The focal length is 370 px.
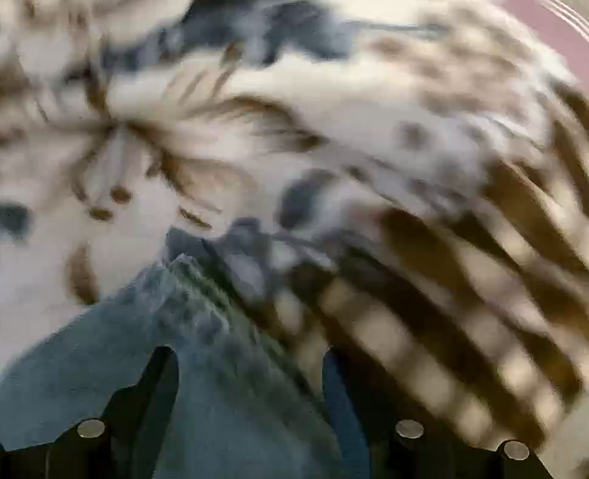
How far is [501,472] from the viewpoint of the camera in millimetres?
55

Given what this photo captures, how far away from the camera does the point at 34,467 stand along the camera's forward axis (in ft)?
0.166

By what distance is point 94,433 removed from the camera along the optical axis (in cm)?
6.1

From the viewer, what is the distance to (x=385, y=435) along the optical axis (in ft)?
0.229

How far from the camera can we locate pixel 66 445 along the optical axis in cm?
5.5

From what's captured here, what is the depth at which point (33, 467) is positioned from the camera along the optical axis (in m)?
0.051

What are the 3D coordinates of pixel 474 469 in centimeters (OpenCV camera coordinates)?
(3.8, 4.5, 5.9)

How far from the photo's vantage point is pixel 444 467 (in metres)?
0.056

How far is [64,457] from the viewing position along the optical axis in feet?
0.170

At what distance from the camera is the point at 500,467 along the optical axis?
56 mm
